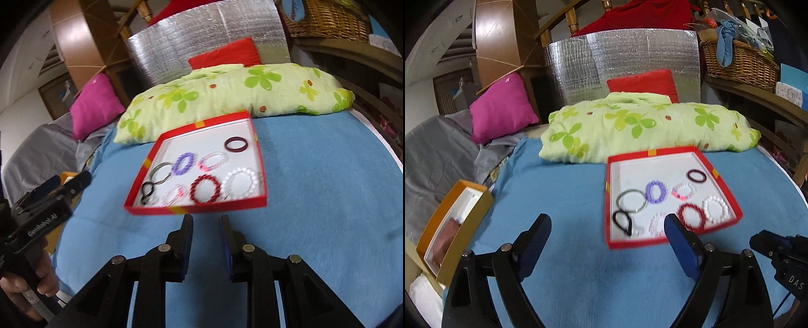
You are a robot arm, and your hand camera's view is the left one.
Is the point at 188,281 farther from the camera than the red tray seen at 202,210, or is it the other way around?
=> The red tray seen at 202,210.
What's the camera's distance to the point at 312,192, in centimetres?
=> 19.9 centimetres.
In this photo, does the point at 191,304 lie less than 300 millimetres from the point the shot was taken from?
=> Yes.
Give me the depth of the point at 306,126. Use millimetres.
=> 305 millimetres.
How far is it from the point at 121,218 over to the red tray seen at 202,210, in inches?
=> 7.8 inches.
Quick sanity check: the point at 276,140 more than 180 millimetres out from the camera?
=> Yes.
